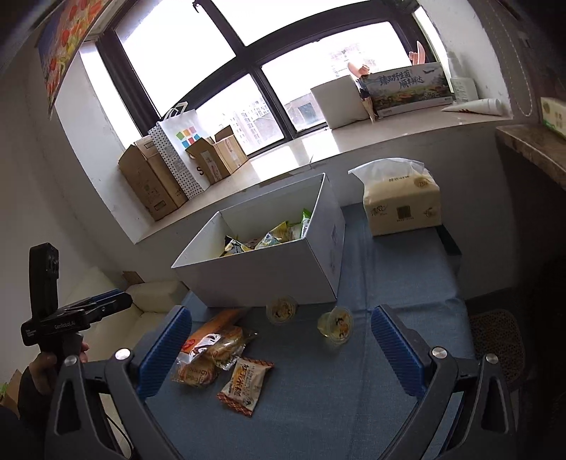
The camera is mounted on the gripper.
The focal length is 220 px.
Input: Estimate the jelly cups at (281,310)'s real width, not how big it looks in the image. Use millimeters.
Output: Close to 49 millimeters.
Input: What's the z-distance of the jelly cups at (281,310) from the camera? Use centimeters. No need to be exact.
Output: Roughly 31 centimeters from the viewpoint.
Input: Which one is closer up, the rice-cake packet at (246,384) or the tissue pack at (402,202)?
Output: The rice-cake packet is in front.
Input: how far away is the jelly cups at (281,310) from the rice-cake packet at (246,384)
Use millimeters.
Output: 121 millimeters or so.
